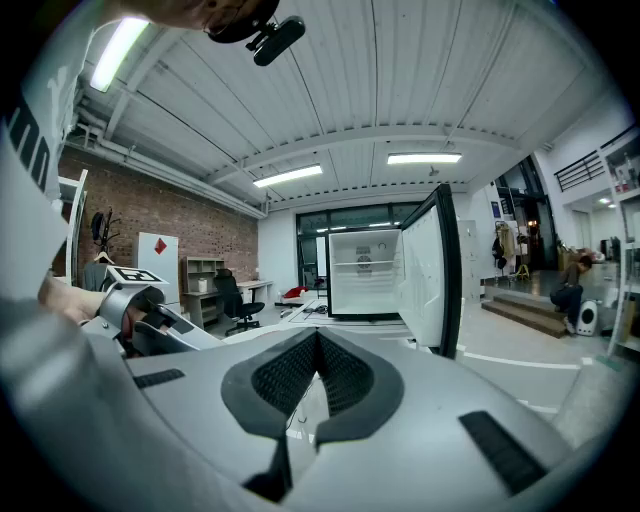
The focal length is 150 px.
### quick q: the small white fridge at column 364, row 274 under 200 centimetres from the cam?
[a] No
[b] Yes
[b]

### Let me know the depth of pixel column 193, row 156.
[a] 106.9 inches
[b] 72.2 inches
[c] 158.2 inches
[b]

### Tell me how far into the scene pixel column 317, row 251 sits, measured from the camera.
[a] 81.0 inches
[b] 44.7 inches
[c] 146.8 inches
[c]

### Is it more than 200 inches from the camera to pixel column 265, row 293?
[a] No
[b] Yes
[a]

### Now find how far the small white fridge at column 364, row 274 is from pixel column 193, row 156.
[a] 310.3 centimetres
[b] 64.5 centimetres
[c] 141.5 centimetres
[a]

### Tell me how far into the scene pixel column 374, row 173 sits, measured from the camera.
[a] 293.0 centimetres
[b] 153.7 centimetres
[a]

